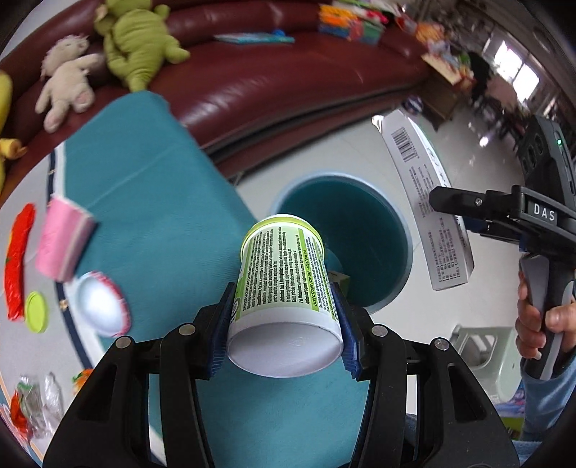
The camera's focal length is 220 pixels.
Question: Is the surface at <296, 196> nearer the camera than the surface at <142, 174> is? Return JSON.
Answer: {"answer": false}

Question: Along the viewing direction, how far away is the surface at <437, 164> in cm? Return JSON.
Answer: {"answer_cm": 14.2}

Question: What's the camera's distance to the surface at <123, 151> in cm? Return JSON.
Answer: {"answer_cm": 25.0}

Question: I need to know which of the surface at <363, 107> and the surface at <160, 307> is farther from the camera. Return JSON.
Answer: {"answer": "surface at <363, 107>"}

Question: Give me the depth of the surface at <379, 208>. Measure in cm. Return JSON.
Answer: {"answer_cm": 35.9}

